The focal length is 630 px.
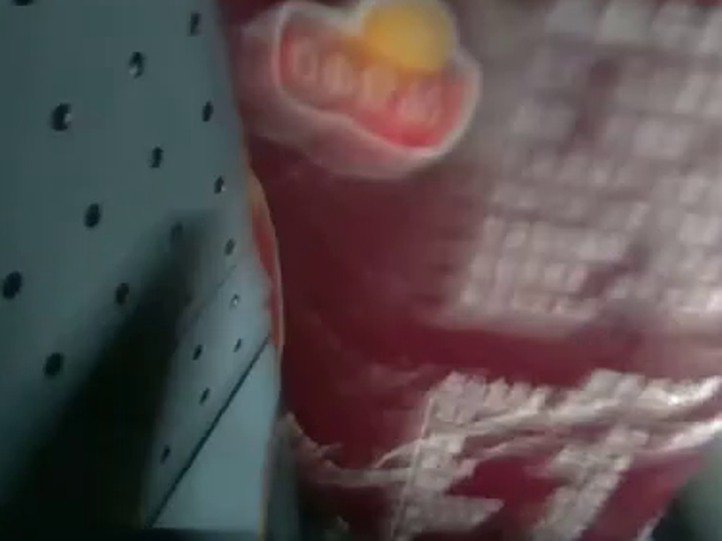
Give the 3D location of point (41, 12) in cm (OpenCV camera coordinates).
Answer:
(-5.6, -4.5, 10.9)

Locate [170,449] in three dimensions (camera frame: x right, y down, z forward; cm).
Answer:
(-5.9, 5.6, 19.6)

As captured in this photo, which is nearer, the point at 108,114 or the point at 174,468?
the point at 108,114

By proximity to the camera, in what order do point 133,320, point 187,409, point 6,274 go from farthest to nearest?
1. point 187,409
2. point 133,320
3. point 6,274

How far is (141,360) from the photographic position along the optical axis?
14.5 centimetres

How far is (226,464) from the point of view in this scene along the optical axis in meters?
0.212

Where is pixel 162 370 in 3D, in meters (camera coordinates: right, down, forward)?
(-0.050, 0.025, 0.158)

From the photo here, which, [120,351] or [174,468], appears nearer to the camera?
[120,351]

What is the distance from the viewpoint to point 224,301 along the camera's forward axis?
211 millimetres

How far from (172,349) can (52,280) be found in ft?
0.152

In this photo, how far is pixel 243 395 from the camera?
9.32 inches

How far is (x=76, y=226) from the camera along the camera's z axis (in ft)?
0.430

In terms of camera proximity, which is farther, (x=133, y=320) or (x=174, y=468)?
(x=174, y=468)

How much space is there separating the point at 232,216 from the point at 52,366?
82mm

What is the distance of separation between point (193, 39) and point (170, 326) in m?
0.074

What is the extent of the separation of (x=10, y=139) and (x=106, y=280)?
0.045 metres

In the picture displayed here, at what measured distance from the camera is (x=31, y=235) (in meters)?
0.119

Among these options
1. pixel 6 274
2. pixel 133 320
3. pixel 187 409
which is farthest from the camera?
pixel 187 409

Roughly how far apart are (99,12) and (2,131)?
3.3cm

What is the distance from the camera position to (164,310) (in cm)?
16.5

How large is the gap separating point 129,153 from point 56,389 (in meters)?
0.055

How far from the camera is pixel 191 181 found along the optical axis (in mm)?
173

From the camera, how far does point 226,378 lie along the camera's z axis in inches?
8.86
